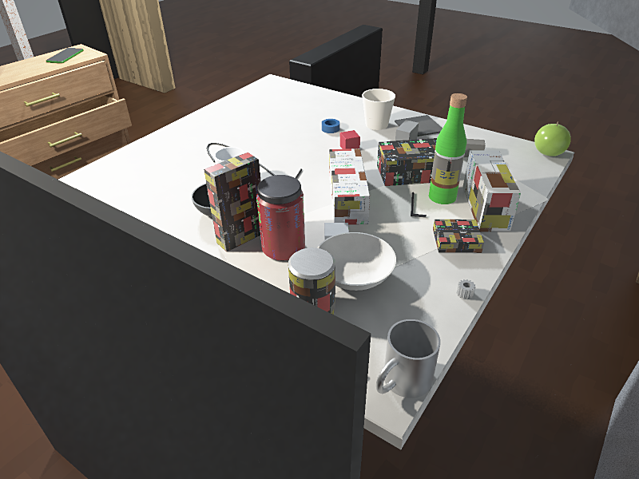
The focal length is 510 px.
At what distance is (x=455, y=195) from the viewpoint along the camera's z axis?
3.608ft

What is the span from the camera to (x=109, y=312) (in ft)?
1.999

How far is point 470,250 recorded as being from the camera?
97.1 cm

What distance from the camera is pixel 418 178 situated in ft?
3.800

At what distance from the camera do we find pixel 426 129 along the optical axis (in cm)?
137.0

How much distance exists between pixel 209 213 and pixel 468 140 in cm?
65.3

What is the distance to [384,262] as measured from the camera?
929mm

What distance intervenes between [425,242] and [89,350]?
24.39 inches

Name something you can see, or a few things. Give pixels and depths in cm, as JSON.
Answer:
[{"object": "box", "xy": [348, 187], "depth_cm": 103.1}, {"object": "bottle", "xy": [449, 154], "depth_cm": 102.8}, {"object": "mug", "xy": [406, 369], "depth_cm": 69.1}, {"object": "tile", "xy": [424, 124], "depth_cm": 139.3}]

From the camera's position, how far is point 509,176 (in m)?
1.010

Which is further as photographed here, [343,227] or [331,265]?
[343,227]

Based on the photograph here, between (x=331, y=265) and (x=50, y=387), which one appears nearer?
(x=331, y=265)

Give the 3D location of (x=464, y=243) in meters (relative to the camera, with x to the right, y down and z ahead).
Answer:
(0.272, 0.007, 0.960)

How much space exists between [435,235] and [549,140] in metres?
0.445

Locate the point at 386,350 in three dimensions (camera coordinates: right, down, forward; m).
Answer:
(0.094, 0.154, 0.713)

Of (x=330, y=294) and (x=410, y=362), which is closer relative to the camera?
(x=410, y=362)

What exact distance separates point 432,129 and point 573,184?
5.170 ft

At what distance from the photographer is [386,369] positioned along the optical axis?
0.679 metres
